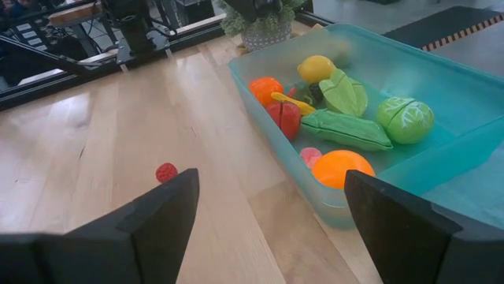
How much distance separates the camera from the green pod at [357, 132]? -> 26.1cm
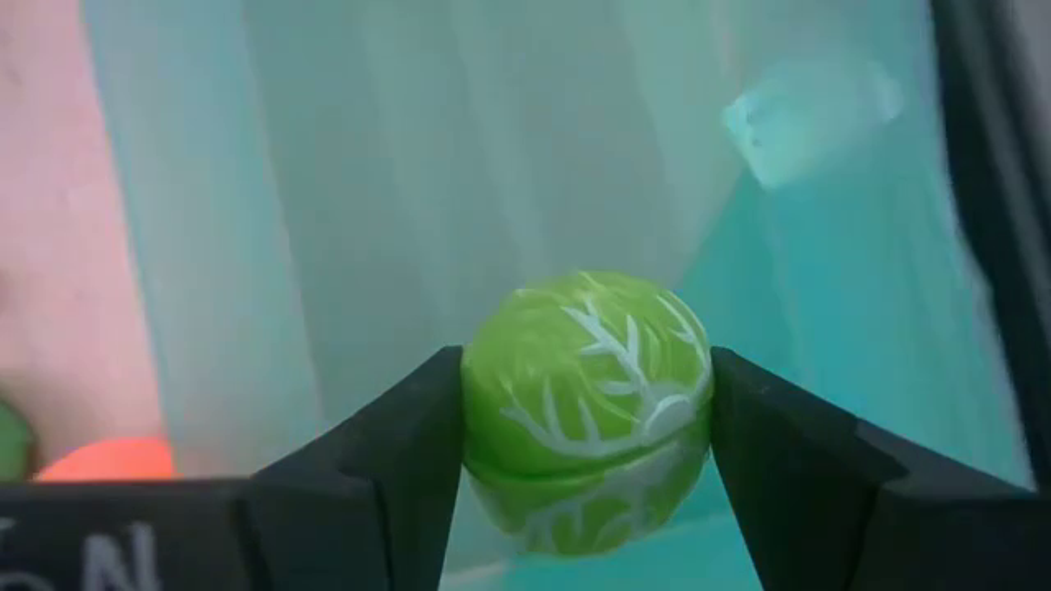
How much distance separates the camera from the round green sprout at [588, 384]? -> 8.3cm
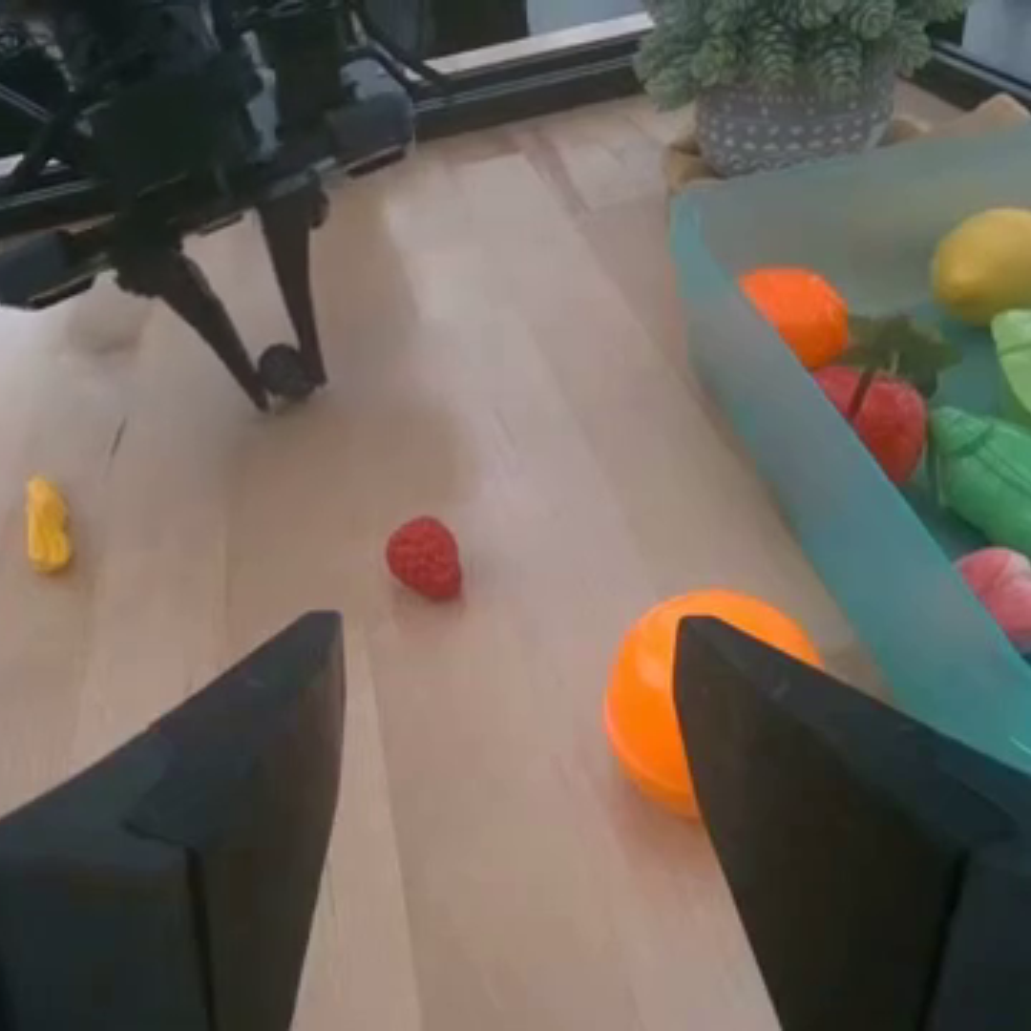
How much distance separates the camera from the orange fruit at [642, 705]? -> 22.7cm
